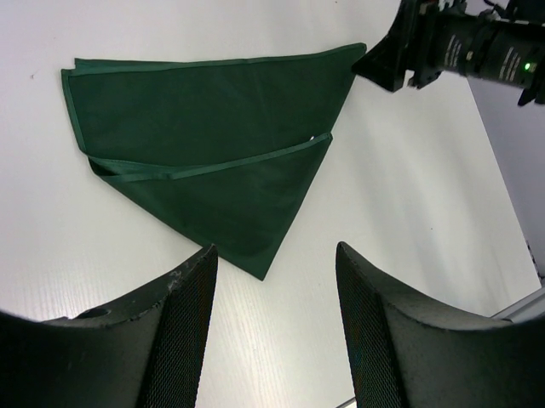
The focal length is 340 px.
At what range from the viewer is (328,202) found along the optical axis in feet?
1.653

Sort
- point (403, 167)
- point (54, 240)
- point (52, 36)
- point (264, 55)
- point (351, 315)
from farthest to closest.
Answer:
1. point (403, 167)
2. point (264, 55)
3. point (52, 36)
4. point (54, 240)
5. point (351, 315)

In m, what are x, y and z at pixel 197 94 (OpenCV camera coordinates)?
(-0.108, -0.152, 0.455)

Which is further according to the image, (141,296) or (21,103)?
(21,103)

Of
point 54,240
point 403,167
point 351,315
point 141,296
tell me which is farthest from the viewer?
point 403,167

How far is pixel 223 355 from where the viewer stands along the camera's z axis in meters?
0.401

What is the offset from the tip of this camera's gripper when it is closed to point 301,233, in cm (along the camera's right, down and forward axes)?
(3.7, 2.1, 32.7)

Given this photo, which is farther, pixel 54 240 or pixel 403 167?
pixel 403 167

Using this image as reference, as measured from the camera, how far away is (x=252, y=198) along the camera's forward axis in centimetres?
45.4

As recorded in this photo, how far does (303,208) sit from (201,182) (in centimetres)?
15.0

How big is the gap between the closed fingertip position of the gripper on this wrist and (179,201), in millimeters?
293

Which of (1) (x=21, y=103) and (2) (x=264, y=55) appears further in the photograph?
(2) (x=264, y=55)

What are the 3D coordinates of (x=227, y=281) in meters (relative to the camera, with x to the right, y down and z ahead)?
(-0.062, 0.096, 0.421)

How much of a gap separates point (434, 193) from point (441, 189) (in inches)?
0.79

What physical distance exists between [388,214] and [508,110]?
0.409m

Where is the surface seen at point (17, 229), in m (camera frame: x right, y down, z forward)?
(-0.271, 0.024, 0.344)

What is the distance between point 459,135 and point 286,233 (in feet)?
1.438

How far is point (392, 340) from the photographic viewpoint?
7.3 centimetres

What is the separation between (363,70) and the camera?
1.433 ft

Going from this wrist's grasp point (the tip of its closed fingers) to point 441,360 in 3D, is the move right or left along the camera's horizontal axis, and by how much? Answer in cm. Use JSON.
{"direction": "right", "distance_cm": 2.8}

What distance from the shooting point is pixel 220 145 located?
0.452 metres

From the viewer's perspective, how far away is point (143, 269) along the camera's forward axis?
0.384 metres

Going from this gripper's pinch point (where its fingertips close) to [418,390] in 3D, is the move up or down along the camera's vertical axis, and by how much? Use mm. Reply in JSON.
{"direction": "down", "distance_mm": 18}

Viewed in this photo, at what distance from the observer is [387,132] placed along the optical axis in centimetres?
58.2

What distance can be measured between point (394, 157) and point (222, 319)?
0.389 m

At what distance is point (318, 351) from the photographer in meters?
0.451

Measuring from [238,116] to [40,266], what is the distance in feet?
0.978
